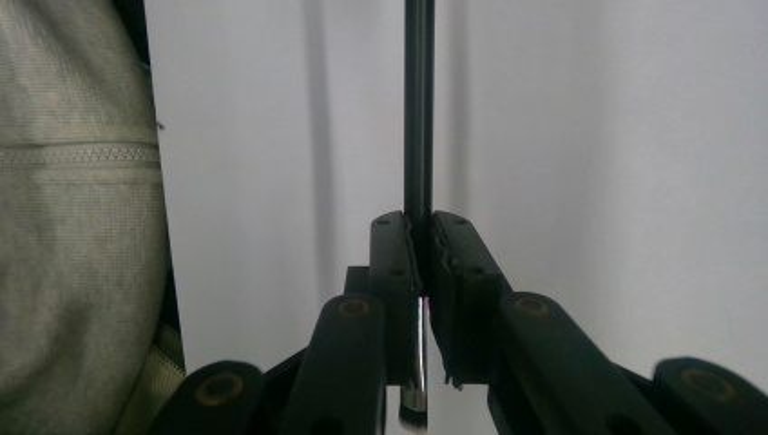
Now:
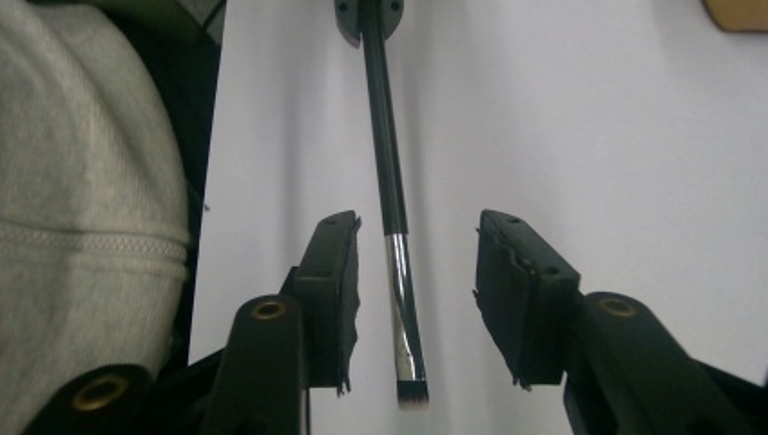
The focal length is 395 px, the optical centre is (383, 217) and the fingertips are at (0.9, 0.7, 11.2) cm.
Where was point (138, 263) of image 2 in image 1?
[109, 174]
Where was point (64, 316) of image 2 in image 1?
[52, 234]
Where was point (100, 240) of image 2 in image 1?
[61, 152]
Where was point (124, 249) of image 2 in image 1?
[89, 160]
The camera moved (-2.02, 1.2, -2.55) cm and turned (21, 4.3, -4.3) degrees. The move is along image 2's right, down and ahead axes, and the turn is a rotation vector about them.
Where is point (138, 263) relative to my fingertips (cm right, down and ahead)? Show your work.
Match in image 1: (109, 174)
Lens distortion: small
Without the rotation = (109, 174) rotated by (-21, -4.3, 4.3) degrees = (55, 299)
Parallax in x = 55 - 138 = -83 px
Pixels from centre = 55 - 383 = -328 px
Depth = (focal length * move right - pixels from centre * move ahead) / parallax = (395 * (-2.02) - (-328) * (-2.55)) / (-83) = (-797.9 - 836.4) / (-83) = -1634.3 / (-83) = 19.7 cm
Right of the camera = (x - centre x) * depth / focal length = (138 - 383) * 19.7 / 395 = -12.2 cm
Down from the camera = (y - centre y) * depth / focal length = (263 - 217) * 19.7 / 395 = 2.3 cm
Offset = (right, down, depth) - fingertips = (-12.2, 2.3, 19.7) - (0.9, 0.7, 11.2) = (-13.1, 1.6, 8.5) cm
Between the fingers? no
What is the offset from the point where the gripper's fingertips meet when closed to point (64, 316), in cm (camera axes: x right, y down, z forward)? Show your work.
Match in image 1: (52, 234)
Lens distortion: small
Without the rotation = (52, 234) rotated by (-21, -4.3, 4.3) degrees = (-38, 364)
Parallax in x = -38 - 64 = -102 px
Pixels from centre = -38 - 383 = -421 px
Depth = (focal length * move right - pixels from centre * move ahead) / parallax = (395 * (-2.02) - (-421) * (-2.55)) / (-102) = (-797.9 - 1073.55) / (-102) = -1871.45 / (-102) = 18.3 cm
Right of the camera = (x - centre x) * depth / focal length = (64 - 383) * 18.3 / 395 = -14.8 cm
Down from the camera = (y - centre y) * depth / focal length = (316 - 217) * 18.3 / 395 = 4.6 cm
Offset = (right, down, depth) - fingertips = (-14.8, 4.6, 18.3) - (0.9, 0.7, 11.2) = (-15.7, 3.9, 7.1) cm
Between the fingers? no
